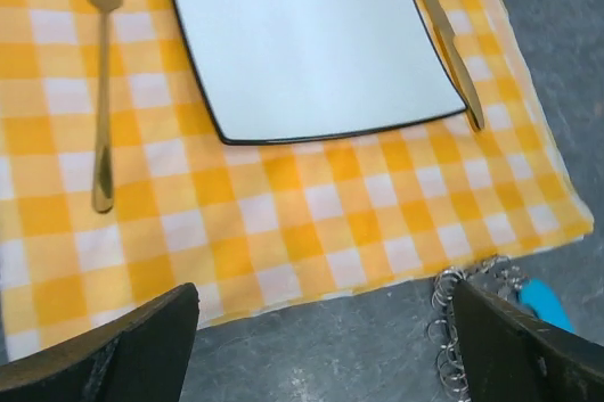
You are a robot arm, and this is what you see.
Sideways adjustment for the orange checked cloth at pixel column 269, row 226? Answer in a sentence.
Compared with the fingertips, the orange checked cloth at pixel column 269, row 226 sits off to the side by 0.040 m left.
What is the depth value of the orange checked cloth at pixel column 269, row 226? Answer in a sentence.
From the lens, the orange checked cloth at pixel column 269, row 226 is about 0.308 m away.
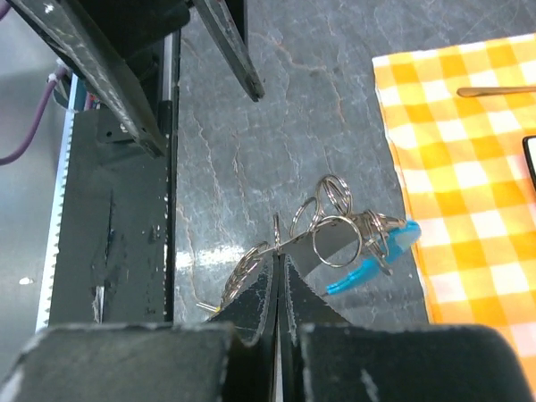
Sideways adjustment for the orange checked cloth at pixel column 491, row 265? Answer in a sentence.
Compared with the fingertips, the orange checked cloth at pixel column 491, row 265 sits off to the side by 0.182 m right.
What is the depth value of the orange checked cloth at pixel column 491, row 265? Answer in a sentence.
From the lens, the orange checked cloth at pixel column 491, row 265 is about 0.299 m away.
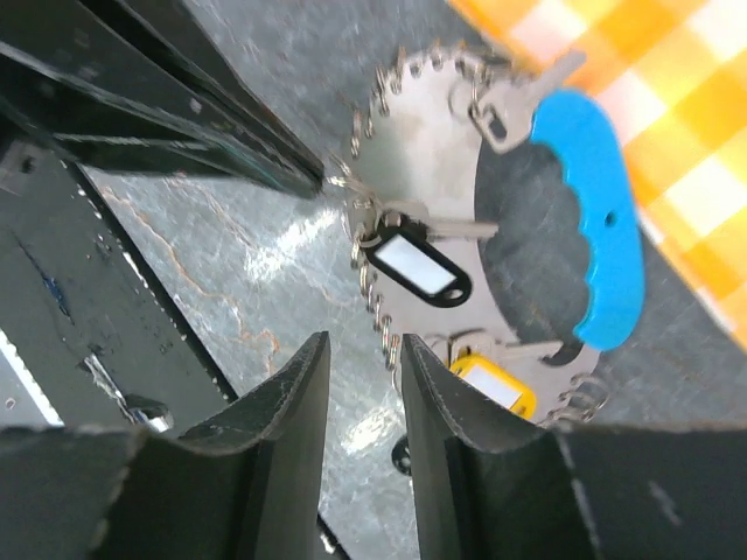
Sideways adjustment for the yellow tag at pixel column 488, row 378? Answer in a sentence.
Compared with the fingertips, the yellow tag at pixel column 488, row 378 sits off to the side by 0.052 m right.
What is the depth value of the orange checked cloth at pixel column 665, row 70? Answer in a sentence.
From the lens, the orange checked cloth at pixel column 665, row 70 is about 0.192 m away.
